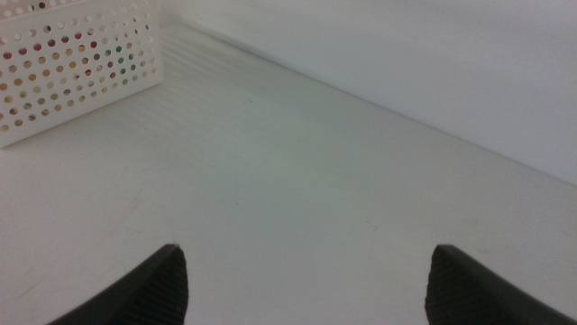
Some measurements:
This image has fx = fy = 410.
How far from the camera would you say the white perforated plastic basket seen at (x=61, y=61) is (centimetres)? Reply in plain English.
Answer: About 49.1 centimeters from the camera.
